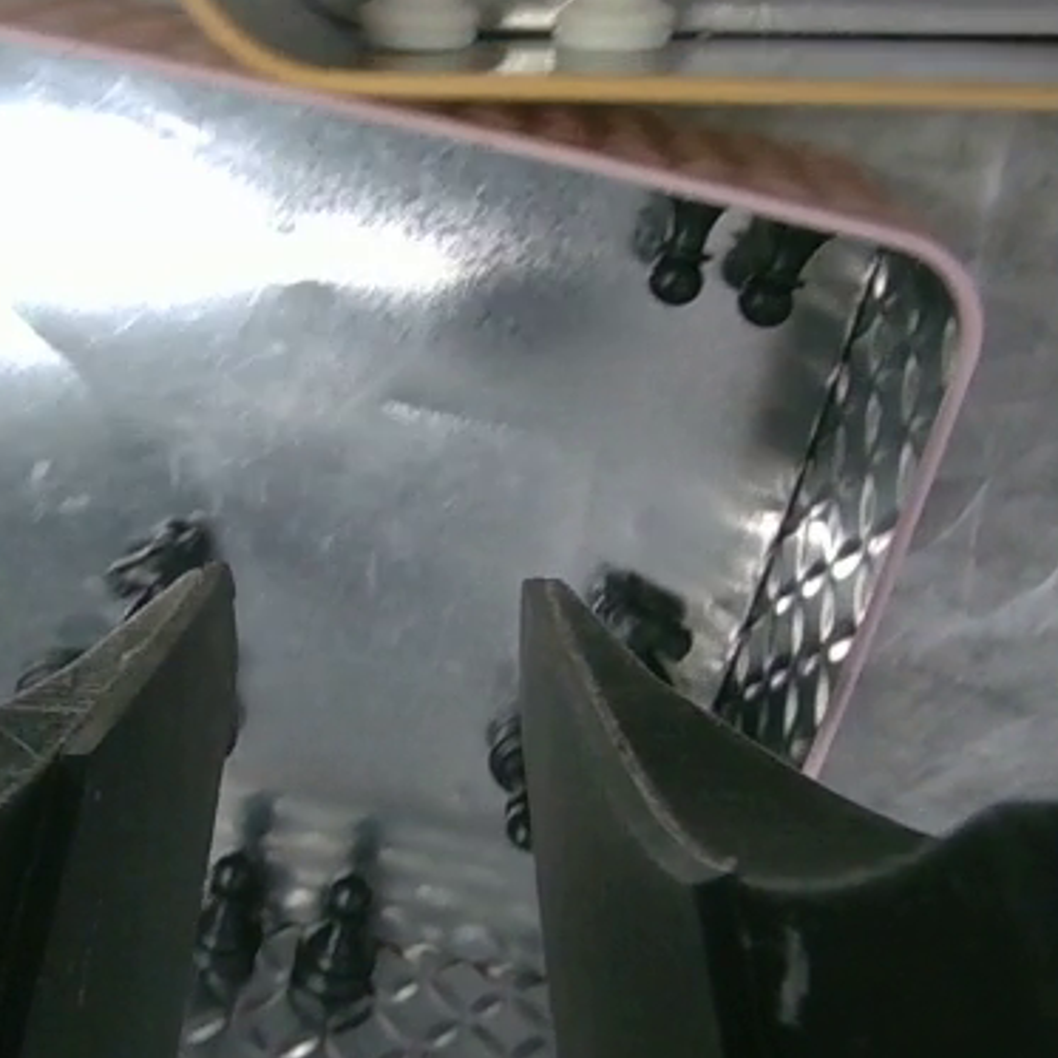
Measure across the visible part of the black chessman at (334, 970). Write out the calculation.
True size ≈ 2.7 cm
Opposite edges: (321, 1023), (358, 877)
Size in pixels = √((358 − 321)² + (1023 − 877)²) = 151 px
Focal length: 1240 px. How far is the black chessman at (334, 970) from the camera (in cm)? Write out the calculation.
Distance = focal length × true size / size in pixels = 1240 × 2.7 / 151 = 22.2 cm
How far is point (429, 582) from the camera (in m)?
0.22
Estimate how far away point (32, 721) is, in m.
0.10
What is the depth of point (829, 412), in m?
0.20
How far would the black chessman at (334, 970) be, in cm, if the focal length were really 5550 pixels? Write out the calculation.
Distance = focal length × true size / size in pixels = 5550 × 2.7 / 151 = 99.2 cm
